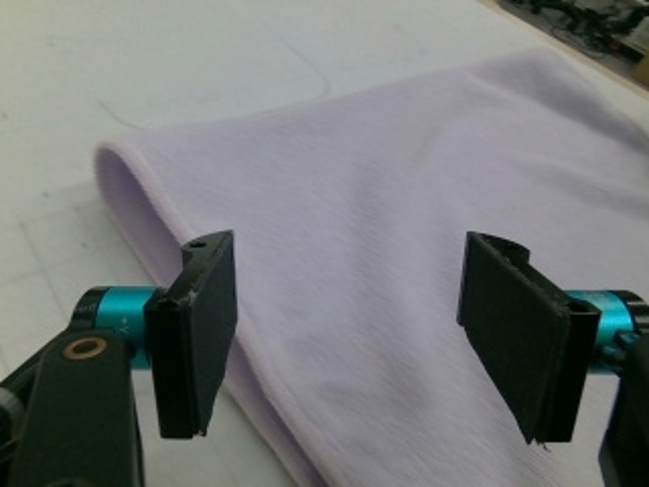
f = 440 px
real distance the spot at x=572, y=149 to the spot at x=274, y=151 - 22.7 cm
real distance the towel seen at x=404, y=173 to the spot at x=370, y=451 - 15.4 cm
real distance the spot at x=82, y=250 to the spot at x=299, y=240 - 8.6 cm
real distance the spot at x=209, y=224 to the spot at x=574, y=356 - 13.9 cm
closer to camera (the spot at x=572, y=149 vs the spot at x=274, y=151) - the spot at x=274, y=151
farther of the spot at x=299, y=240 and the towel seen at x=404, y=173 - the towel seen at x=404, y=173
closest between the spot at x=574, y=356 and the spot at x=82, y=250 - the spot at x=574, y=356
